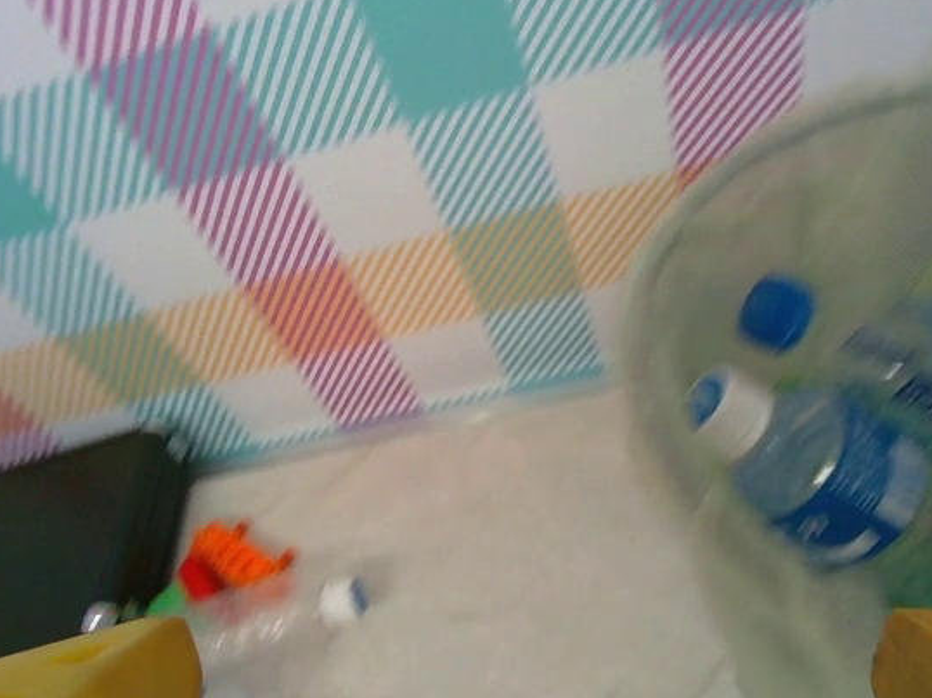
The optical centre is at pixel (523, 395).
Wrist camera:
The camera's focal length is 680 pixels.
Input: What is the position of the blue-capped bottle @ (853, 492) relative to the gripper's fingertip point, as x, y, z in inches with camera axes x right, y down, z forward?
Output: (4.8, 0.1, 6.4)
